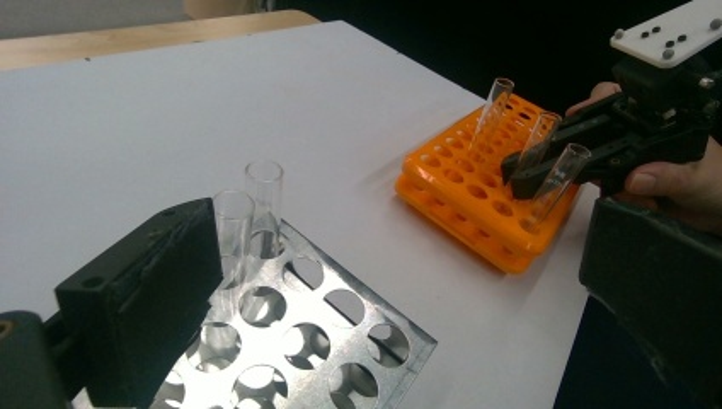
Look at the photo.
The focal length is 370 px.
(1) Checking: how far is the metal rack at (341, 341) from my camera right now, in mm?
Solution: ~145 mm.
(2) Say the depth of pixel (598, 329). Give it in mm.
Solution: ~277 mm.
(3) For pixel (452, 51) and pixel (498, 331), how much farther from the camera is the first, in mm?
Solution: ~886 mm.
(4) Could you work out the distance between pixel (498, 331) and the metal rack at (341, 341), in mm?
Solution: ~156 mm.
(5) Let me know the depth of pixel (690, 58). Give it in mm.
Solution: ~228 mm.
